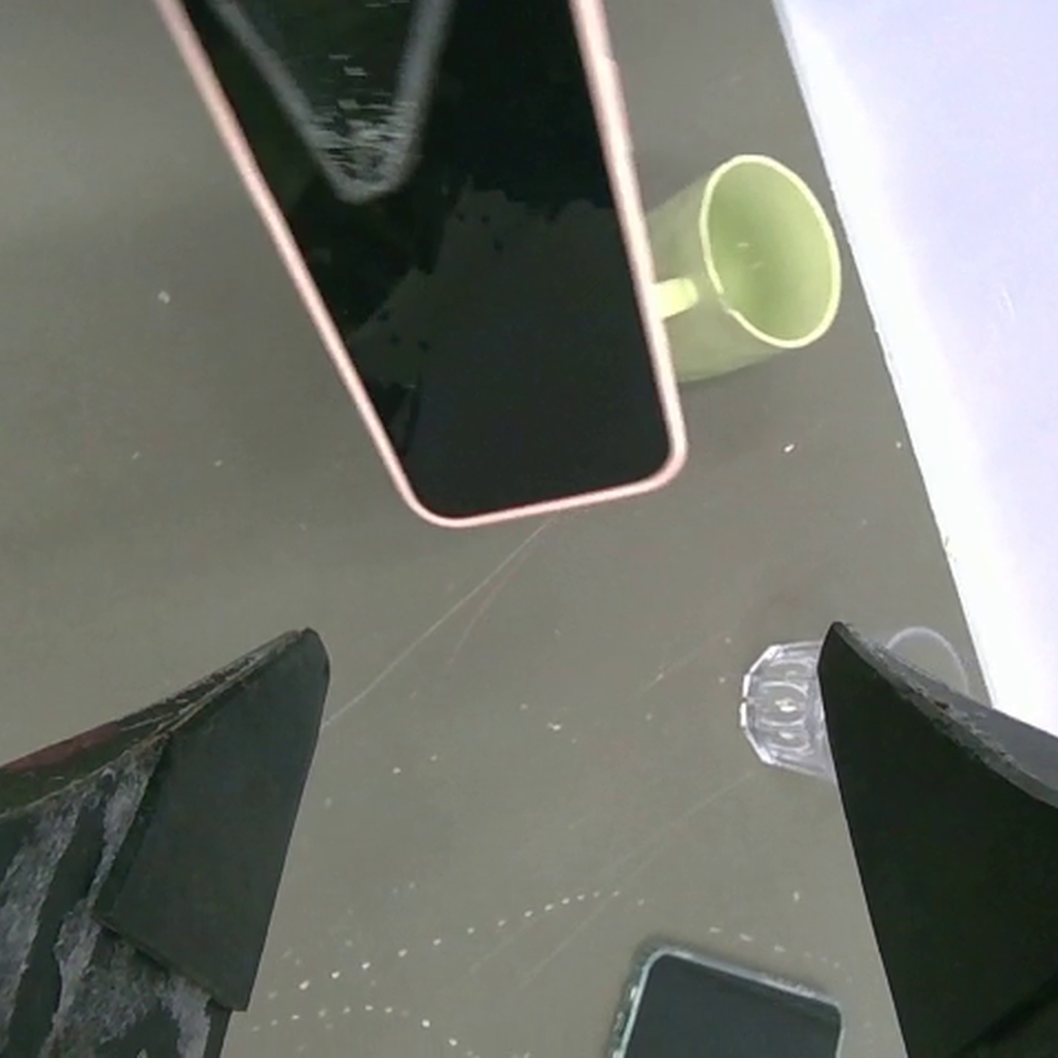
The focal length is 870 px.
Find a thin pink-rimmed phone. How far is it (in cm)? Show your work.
Position in the image: (474, 282)
Opposite edges: (286, 267), (638, 197)
Size in the image = sqrt((638 - 286)**2 + (267 - 197)**2) = 359 px
Real size ~ 7.6 cm
Distance = focal length * real size / size in the image = 870 * 7.6 / 359 = 18.4 cm
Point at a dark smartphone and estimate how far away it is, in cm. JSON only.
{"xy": [696, 1008], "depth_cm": 41.4}
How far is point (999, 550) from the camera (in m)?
0.595
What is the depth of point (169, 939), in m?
0.092
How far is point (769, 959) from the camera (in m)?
0.458
